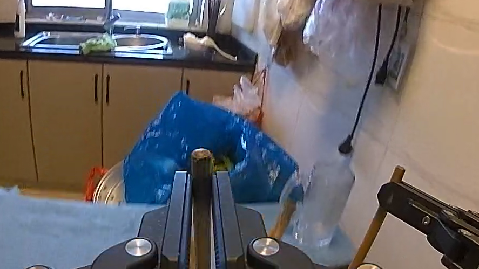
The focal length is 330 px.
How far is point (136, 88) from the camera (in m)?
1.502
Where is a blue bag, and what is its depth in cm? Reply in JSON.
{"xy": [187, 124], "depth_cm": 88.7}
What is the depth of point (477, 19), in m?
0.413
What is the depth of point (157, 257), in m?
0.078
